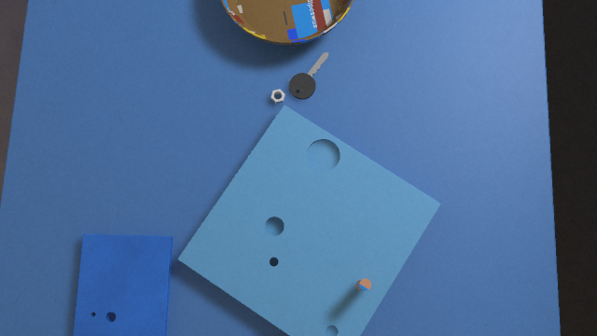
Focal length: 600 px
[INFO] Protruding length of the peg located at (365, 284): 0.04 meters
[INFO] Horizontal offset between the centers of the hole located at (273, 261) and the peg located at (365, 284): 0.09 meters
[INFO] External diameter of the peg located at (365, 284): 0.01 meters
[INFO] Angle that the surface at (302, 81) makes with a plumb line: 90 degrees
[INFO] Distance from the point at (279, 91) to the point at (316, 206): 0.13 meters
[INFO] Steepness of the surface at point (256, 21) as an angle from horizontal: 0 degrees
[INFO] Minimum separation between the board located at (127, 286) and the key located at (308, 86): 0.19 meters
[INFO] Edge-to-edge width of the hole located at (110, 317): 0.01 meters
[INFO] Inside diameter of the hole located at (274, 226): 0.02 meters
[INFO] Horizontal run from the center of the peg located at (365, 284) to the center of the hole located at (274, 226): 0.10 meters
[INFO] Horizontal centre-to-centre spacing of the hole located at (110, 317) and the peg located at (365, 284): 0.24 meters
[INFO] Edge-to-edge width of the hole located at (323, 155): 0.03 meters
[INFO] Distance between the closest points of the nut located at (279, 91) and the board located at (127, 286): 0.17 meters
